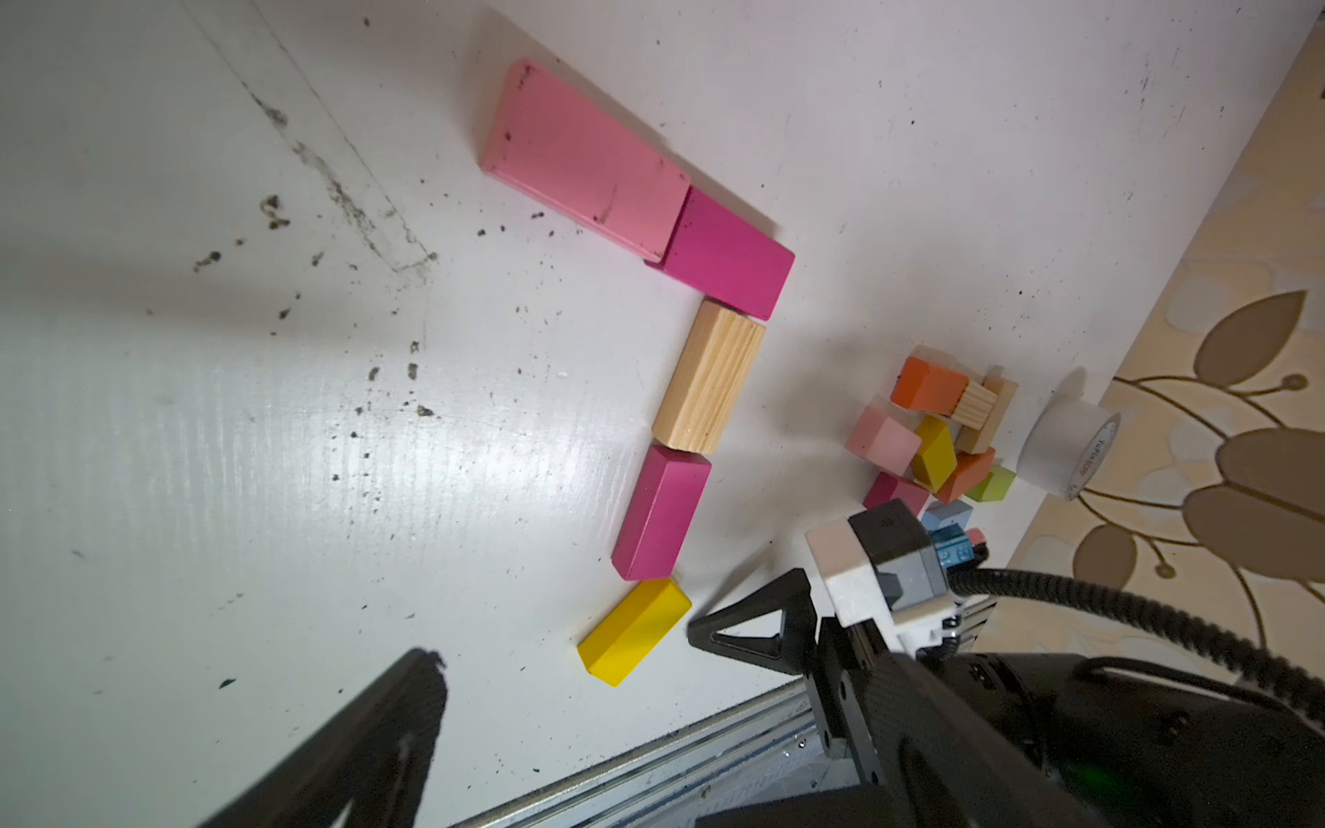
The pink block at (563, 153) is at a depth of 5.1 inches.
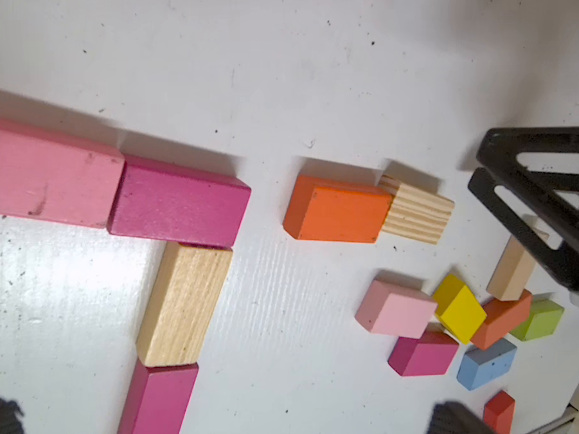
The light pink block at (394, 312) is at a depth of 11.3 inches.
